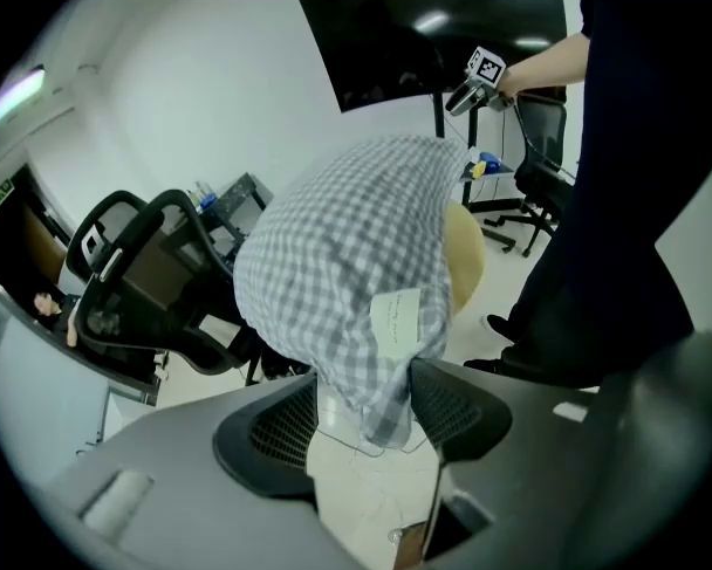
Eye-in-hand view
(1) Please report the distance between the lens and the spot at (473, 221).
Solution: I'd estimate 393 mm.
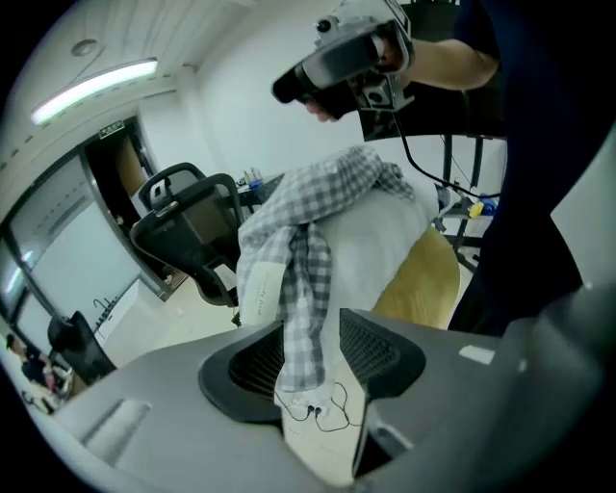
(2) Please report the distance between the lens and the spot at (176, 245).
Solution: I'd estimate 517 mm.
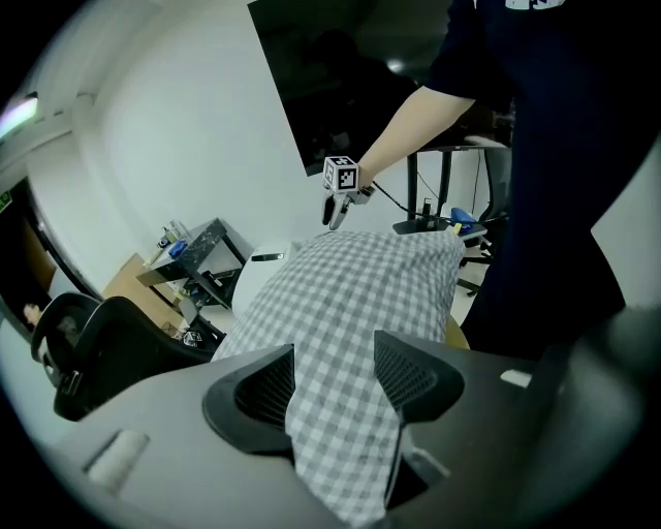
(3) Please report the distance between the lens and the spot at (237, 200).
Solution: I'd estimate 992 mm.
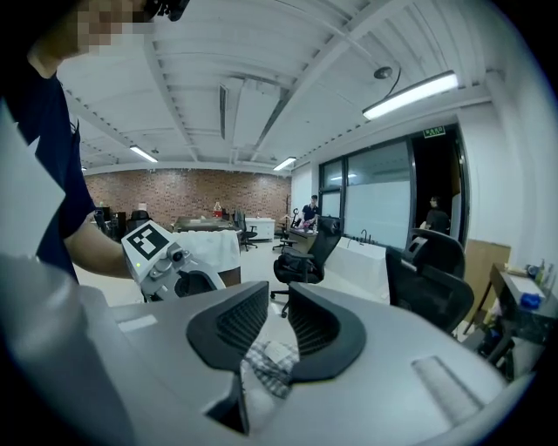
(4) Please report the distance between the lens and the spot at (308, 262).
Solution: I'd estimate 1460 mm.
